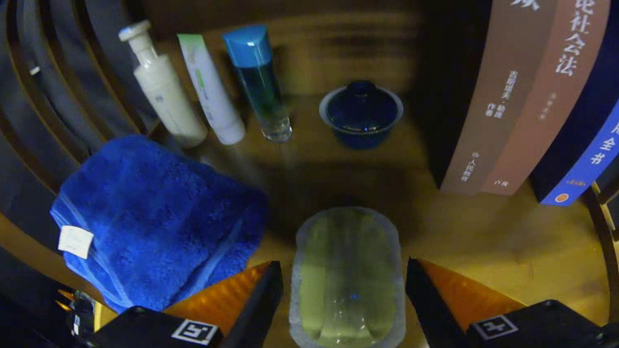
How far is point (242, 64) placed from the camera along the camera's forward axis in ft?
0.649

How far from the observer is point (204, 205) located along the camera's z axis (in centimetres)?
17.3

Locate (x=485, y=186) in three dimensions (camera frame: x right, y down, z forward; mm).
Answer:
(147, 14, 191)

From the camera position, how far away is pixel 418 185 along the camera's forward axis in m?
0.221

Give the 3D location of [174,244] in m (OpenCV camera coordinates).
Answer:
(-0.090, 0.053, 0.155)

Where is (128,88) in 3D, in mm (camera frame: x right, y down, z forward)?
(-234, -117, 266)

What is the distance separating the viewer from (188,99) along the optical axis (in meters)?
0.266

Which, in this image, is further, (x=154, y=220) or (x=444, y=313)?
(x=154, y=220)

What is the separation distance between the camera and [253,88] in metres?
0.222

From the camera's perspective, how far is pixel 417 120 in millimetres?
268

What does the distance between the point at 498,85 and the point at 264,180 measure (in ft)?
0.702

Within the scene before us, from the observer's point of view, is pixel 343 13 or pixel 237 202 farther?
pixel 343 13

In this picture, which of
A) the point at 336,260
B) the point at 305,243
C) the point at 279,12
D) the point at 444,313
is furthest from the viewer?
the point at 279,12

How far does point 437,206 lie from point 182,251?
198mm

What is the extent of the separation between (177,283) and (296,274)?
81mm

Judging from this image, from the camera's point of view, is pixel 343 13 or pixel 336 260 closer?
pixel 336 260

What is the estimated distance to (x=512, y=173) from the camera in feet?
0.552

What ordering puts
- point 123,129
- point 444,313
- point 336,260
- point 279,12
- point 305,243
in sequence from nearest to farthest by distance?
point 444,313
point 336,260
point 305,243
point 279,12
point 123,129

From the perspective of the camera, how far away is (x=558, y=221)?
0.160 meters

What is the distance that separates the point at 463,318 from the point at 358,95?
0.211m

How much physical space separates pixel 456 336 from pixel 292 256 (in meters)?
0.150

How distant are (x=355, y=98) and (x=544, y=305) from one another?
0.223 m

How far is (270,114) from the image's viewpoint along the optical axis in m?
0.251
